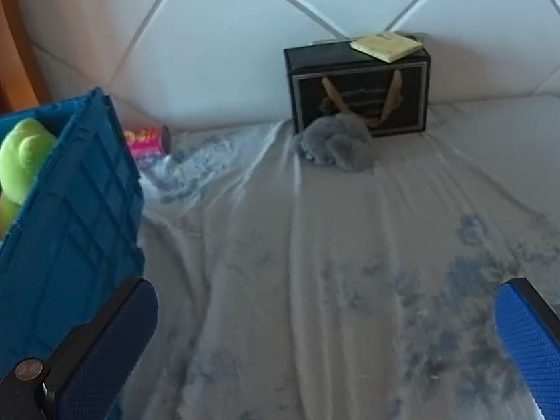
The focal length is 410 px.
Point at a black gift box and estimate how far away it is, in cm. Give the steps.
Position in the image: (358, 91)
Edges: (288, 85), (429, 92)
Size in the image = √((429 − 288)² + (92 − 85)²) = 141 px
Physical size ≈ 28.5 cm
Distance from the camera = focal length × physical size / size in the image = 410 × 28.5 / 141 = 82.9 cm
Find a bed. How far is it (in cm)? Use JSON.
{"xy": [402, 272], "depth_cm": 60.7}
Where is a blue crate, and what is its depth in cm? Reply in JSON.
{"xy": [67, 231], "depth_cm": 35.8}
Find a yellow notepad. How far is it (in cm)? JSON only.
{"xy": [387, 45], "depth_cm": 78.6}
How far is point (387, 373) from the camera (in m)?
0.483
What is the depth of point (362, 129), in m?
0.801
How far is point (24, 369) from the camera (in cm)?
6.3
